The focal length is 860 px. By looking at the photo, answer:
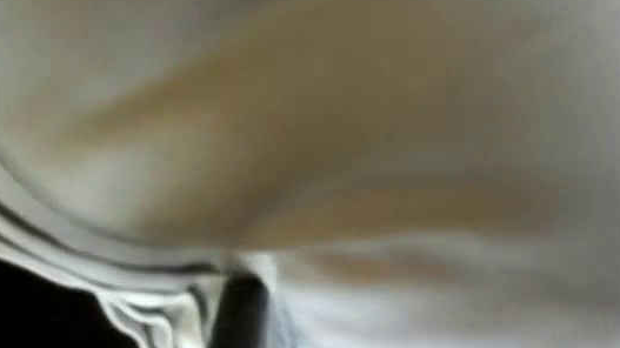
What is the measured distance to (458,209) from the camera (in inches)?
6.09

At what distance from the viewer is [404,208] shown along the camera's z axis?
15.6 centimetres

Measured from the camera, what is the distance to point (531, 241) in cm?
15.4

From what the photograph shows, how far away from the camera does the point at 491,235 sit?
155 millimetres

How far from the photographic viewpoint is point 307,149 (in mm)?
157

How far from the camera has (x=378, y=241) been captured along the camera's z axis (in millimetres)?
158
